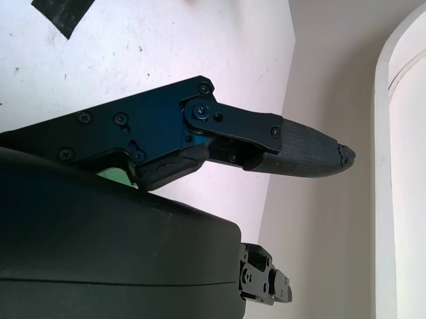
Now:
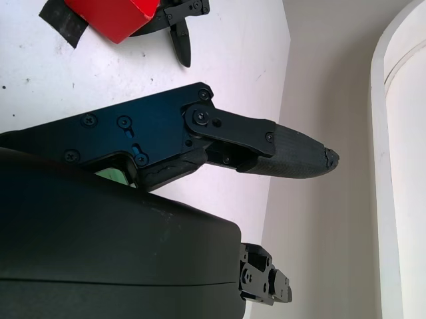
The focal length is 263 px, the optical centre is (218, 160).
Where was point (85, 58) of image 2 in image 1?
[79, 49]
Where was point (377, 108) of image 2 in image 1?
[379, 113]
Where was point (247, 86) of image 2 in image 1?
[249, 85]
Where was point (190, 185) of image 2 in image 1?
[185, 182]
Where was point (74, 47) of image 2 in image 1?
[67, 38]
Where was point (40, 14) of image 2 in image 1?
[32, 3]
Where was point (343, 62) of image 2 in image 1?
[347, 65]
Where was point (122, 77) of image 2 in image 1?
[117, 70]
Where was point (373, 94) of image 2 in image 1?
[376, 98]
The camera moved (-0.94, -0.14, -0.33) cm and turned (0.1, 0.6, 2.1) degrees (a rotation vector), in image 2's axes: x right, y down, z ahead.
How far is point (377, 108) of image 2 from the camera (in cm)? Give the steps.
In image 1: (379, 113)
Lens distortion: small
Corrected for the turn = (379, 113) rotated by (-0.1, -0.6, -2.1) degrees = (373, 108)
Shift in x = 373 − 377 = -4 px, too small to triangulate
Depth ≈ 73.4 cm
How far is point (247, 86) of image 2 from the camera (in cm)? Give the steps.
In image 1: (249, 85)
Lens distortion: small
Corrected for the turn = (249, 85) rotated by (-0.1, -0.6, -2.1) degrees = (243, 85)
Shift in x = 243 − 247 = -4 px, too small to triangulate
Depth ≈ 56.4 cm
